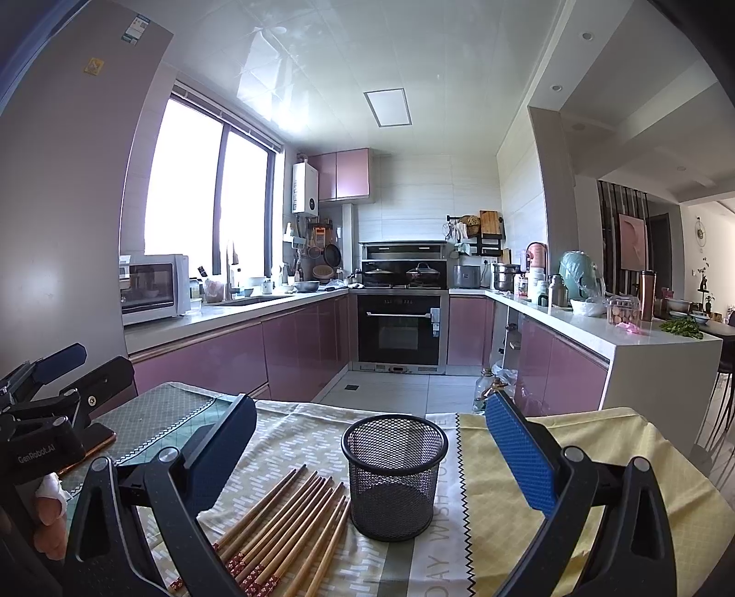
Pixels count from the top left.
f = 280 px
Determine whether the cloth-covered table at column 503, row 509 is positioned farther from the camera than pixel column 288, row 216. no
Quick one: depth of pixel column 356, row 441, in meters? about 0.236 meters
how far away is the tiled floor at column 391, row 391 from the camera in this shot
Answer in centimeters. about 222.1 centimeters
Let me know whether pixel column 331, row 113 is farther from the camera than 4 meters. no
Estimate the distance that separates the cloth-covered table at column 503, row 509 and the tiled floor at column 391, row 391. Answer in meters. about 2.046 meters
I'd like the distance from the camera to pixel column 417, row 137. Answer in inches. about 91.1 inches
